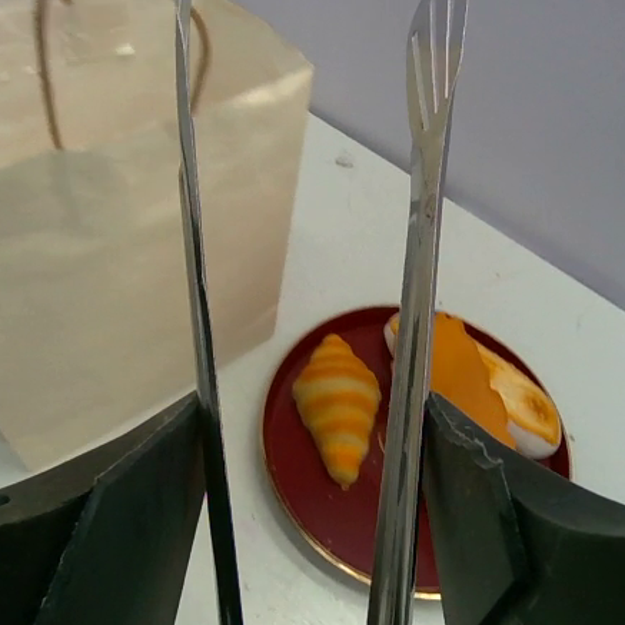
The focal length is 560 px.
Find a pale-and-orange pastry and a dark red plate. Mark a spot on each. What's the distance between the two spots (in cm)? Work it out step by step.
Pale-and-orange pastry: at (336, 391), depth ≈ 51.5 cm
Dark red plate: at (333, 517), depth ≈ 49.2 cm
Gap in the image plane ≈ 10.9 cm
Depth gap = 51.5 - 49.2 = 2.3 cm
Distance = √(gap in the image plane² + depth gap²) = √(10.9² + 2.3²) = 11.1 cm
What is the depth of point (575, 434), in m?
0.588
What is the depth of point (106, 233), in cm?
32.9
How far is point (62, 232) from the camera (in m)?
0.307
